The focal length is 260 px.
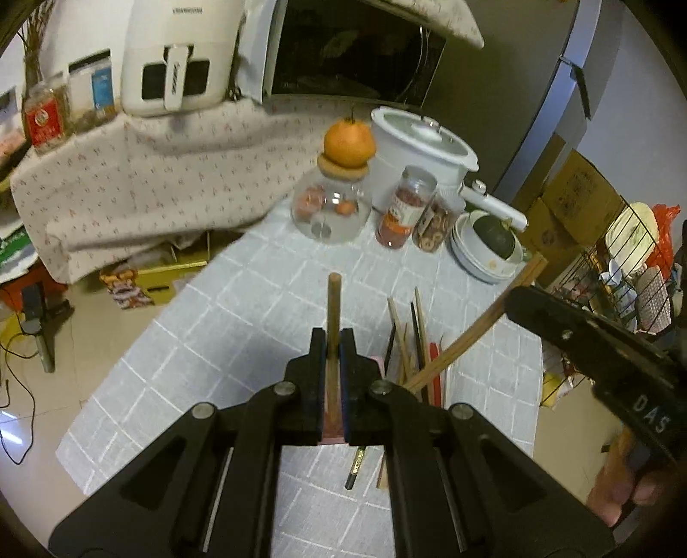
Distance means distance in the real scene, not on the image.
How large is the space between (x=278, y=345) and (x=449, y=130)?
831 millimetres

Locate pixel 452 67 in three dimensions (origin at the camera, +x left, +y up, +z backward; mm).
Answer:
(-392, 662, -600)

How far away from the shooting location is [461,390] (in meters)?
0.321

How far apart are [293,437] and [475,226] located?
50.0 cm

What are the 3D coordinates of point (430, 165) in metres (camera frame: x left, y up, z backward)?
(-0.169, 0.181, -0.404)

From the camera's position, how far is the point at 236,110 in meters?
0.431

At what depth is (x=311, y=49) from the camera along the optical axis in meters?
0.356

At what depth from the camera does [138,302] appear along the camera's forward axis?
509 mm

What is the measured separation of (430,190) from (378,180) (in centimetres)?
12.2

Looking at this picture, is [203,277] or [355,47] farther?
[355,47]

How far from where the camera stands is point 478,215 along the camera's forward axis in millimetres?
470

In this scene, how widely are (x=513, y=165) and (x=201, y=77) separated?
2.666 ft

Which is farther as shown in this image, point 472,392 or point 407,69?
point 407,69

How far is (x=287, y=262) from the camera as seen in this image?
398 mm

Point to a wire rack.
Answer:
(623, 266)

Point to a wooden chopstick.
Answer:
[334,301]

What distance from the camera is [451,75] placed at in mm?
620

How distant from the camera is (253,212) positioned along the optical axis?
0.582 m
